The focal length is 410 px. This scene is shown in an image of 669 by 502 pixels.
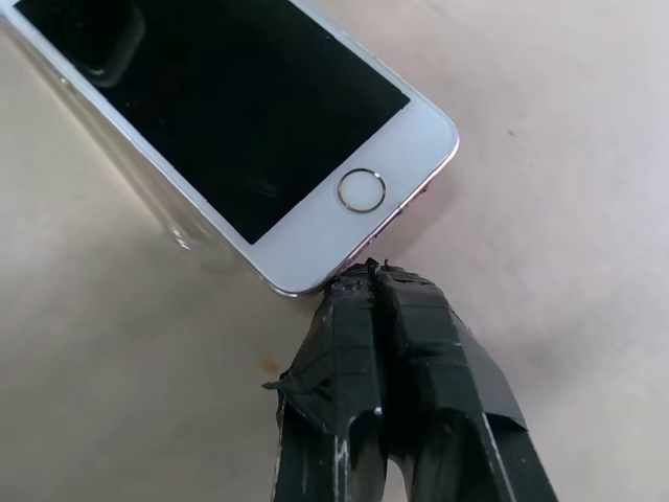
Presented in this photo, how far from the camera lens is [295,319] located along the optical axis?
0.102 metres

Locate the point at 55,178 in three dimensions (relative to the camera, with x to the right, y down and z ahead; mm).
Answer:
(-75, -20, 112)

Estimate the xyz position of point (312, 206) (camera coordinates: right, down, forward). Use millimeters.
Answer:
(-4, -10, 94)

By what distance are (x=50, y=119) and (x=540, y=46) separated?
5.82 inches

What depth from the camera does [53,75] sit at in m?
0.116

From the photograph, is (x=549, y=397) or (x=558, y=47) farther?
(x=558, y=47)

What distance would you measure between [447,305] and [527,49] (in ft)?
0.327

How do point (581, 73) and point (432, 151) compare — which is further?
point (581, 73)

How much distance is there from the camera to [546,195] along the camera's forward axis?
11.3cm

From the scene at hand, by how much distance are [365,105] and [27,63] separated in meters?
0.099

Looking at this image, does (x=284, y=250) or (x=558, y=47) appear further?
(x=558, y=47)

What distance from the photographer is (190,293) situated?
4.06 inches

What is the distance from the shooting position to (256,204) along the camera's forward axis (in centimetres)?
9.3

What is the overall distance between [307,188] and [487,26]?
3.33 inches

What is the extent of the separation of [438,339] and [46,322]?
9.5cm

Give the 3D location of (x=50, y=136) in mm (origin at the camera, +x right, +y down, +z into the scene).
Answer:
(-78, -32, 115)

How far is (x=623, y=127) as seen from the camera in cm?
12.1

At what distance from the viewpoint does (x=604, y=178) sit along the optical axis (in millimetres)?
116

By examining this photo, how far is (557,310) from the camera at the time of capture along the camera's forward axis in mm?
104

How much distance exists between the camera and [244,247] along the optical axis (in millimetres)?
91

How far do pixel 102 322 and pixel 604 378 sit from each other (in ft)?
0.407
